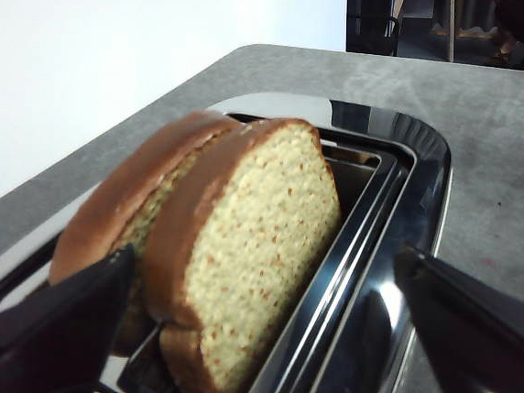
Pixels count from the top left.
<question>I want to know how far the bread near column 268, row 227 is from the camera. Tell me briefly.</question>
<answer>155 millimetres or so.</answer>
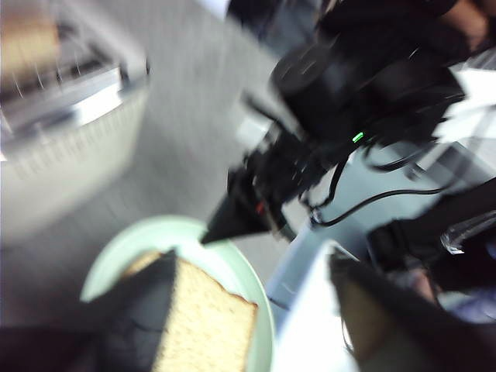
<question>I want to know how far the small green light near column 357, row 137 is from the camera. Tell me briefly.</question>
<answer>284 millimetres or so.</answer>
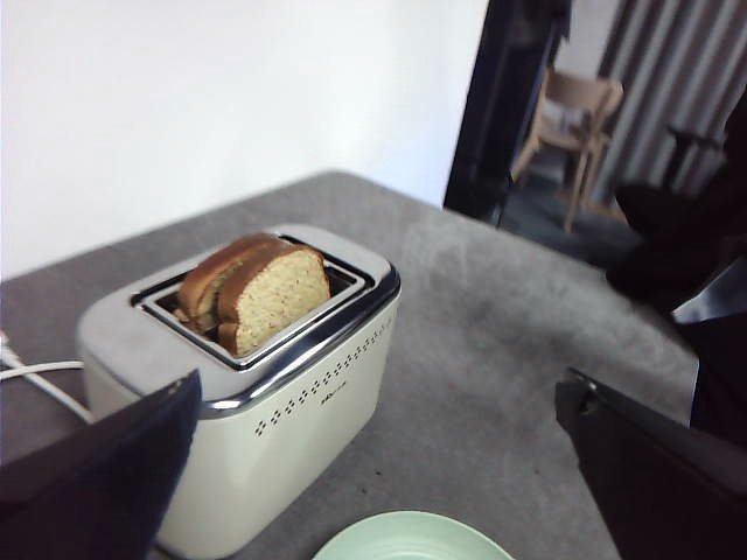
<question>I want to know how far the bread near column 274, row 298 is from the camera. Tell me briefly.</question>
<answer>396 millimetres or so.</answer>
